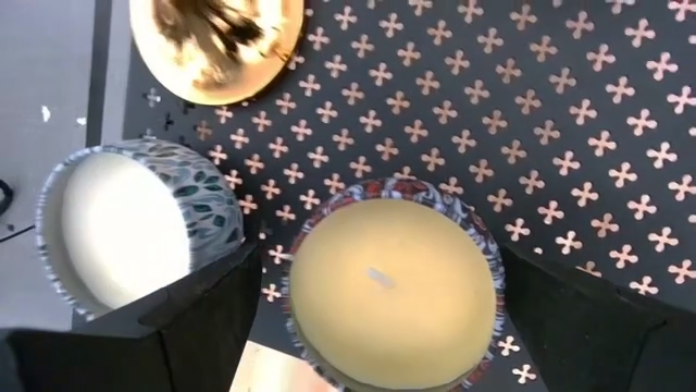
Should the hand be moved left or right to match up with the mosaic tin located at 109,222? left
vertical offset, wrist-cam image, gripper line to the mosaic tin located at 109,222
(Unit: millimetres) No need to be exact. up: 10
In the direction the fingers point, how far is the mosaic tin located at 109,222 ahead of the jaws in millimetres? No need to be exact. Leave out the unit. 6
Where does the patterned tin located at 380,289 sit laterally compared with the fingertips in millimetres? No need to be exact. left: 2
